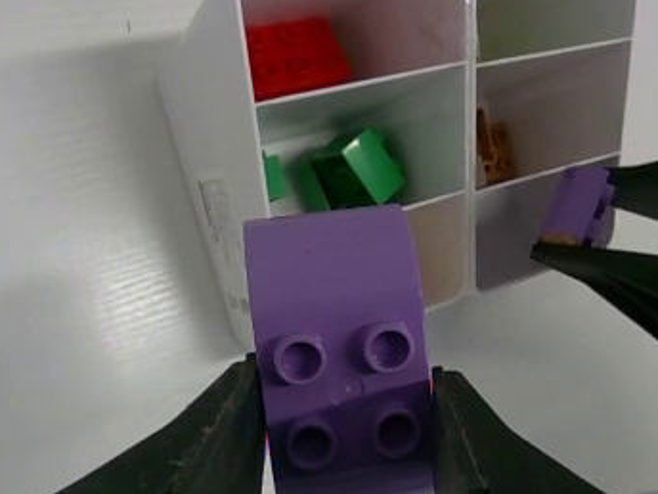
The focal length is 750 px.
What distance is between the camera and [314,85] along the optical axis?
1.122 ft

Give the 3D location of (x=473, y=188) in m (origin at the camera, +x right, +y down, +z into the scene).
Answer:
(0.064, -0.026, 0.330)

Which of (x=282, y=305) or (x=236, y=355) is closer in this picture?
(x=282, y=305)

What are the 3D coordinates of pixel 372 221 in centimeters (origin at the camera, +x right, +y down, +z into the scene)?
(0.9, -0.5, 14.6)

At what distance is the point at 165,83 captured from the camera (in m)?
0.355

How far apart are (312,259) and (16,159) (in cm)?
24.1

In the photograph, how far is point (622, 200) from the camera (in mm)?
337

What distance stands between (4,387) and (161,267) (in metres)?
0.085

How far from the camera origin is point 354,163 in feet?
1.123

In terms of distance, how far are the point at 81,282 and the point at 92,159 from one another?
56mm

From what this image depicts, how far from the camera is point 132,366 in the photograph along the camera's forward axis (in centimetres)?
35.0

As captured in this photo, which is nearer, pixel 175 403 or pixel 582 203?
pixel 582 203

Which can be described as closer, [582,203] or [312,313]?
[312,313]

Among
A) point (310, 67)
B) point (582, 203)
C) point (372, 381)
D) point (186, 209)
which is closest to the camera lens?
point (372, 381)

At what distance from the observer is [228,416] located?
11.2cm

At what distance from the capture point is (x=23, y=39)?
0.345 m

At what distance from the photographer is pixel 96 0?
1.179ft

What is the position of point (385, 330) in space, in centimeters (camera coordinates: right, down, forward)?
(1.0, 1.5, 13.3)

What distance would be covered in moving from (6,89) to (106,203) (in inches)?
2.50

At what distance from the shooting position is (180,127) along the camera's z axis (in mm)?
352

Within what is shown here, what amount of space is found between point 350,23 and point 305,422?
25.8 centimetres

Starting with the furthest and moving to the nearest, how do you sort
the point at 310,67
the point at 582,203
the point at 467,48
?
1. the point at 310,67
2. the point at 582,203
3. the point at 467,48
